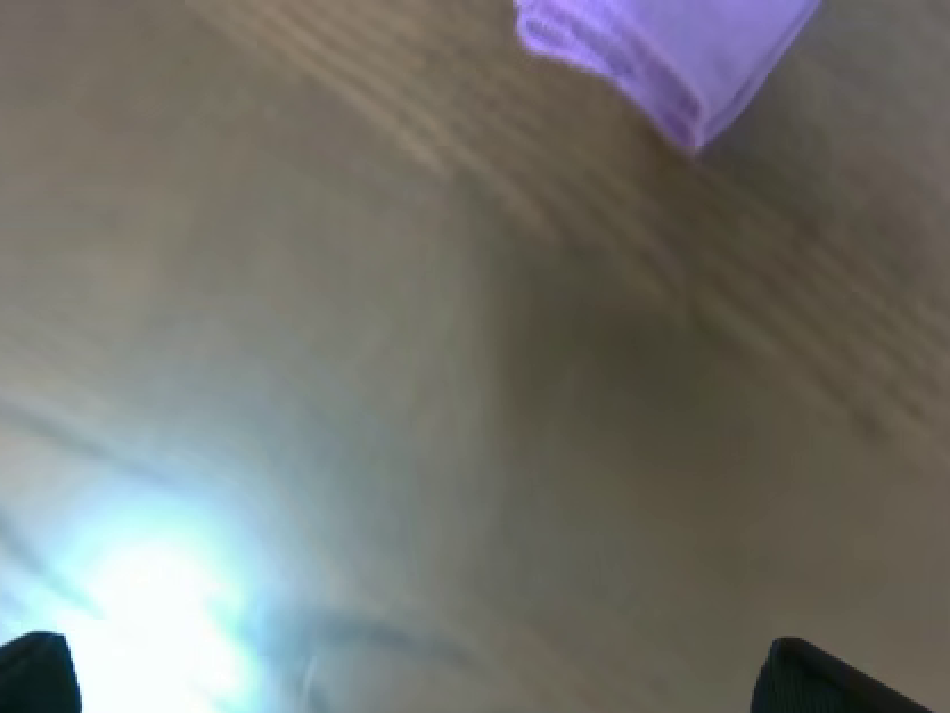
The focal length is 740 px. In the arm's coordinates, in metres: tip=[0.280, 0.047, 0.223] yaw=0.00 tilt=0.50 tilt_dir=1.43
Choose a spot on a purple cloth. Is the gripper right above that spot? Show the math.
Purple cloth: pixel (689, 53)
Where the gripper would land: (364, 508)
Offset right in the picture ≈ 0.129 m
Offset up in the picture ≈ 0.189 m
Picture right, in the arm's axes = (cos(yaw), sin(yaw)) = (cos(0.00), sin(0.00)) = (1.000, 0.000)
Picture up, in the arm's axes = (-sin(yaw), cos(yaw)) = (0.000, 1.000)
Move = offset right * picture right + offset up * picture up = 0.129 * (1.000, 0.000) + 0.189 * (0.000, 1.000) = (0.129, 0.189) m
New position = tip + move = (0.280, 0.047) + (0.129, 0.189) = (0.409, 0.236) m
Length of the move = sqrt(0.129^2 + 0.189^2) = 0.229 m
Lined up (within 0.02 m)? 0.229 >= 0.02, so no
